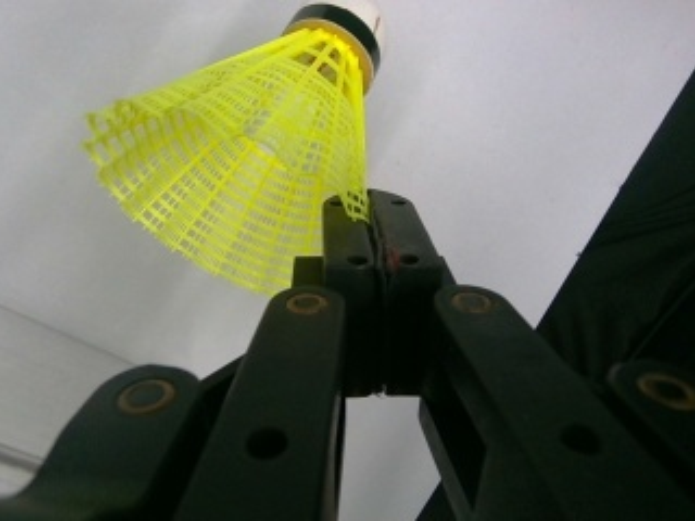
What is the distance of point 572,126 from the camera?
21.1cm

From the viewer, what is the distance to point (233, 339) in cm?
18.9

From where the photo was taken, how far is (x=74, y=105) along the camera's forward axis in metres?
0.160

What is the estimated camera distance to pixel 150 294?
178mm

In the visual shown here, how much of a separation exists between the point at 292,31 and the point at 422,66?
0.297 feet

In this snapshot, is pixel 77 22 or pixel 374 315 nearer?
pixel 374 315

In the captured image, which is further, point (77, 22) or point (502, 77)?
point (502, 77)

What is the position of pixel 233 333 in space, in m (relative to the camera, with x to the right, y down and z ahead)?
(-0.046, 0.029, 0.189)

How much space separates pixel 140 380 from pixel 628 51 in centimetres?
24.0

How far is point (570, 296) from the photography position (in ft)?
0.985

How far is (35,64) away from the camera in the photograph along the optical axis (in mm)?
154

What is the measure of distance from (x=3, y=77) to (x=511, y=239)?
20.4 cm

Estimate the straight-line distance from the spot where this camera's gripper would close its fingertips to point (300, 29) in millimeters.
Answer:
52

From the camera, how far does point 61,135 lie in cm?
16.0

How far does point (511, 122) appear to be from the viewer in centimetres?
20.3

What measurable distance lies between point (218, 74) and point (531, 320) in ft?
0.590

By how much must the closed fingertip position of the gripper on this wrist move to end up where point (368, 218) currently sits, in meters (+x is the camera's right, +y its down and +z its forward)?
(0.002, -0.005, 0.001)

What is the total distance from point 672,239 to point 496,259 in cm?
16.2

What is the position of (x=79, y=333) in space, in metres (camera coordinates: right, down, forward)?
(-0.100, 0.027, 0.174)

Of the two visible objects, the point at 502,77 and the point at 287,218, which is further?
the point at 502,77

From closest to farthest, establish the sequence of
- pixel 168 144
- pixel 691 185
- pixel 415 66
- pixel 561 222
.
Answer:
pixel 168 144, pixel 415 66, pixel 561 222, pixel 691 185

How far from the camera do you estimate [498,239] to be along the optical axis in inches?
8.33

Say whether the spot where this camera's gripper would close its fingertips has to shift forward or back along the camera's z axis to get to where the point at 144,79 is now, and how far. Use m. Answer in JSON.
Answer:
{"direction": "forward", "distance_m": 0.056}

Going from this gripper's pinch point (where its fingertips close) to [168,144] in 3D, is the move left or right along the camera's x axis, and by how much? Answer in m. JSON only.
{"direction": "left", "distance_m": 0.049}

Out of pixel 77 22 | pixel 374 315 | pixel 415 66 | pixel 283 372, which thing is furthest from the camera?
pixel 415 66

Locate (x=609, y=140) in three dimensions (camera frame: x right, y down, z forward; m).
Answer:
(0.120, -0.055, 0.216)

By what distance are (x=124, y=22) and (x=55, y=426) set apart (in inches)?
5.92
